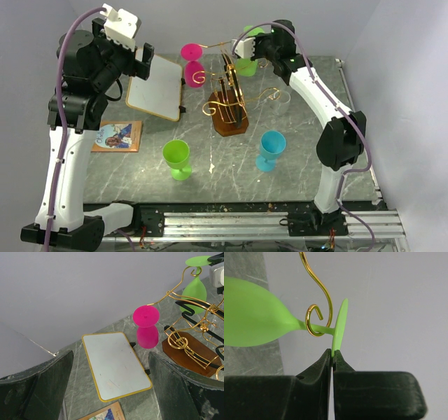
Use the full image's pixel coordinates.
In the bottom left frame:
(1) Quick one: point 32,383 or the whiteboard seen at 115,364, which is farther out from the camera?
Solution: the whiteboard seen at 115,364
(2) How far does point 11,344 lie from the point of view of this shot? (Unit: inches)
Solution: approx. 20.6 in
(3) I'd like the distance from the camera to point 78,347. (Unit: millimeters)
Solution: approx. 749 mm
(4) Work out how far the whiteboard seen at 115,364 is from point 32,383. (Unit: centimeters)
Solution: approx. 47.9 cm
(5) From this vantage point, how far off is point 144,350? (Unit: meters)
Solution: approx. 0.629 m
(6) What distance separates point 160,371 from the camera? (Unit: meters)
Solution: approx. 0.114 m
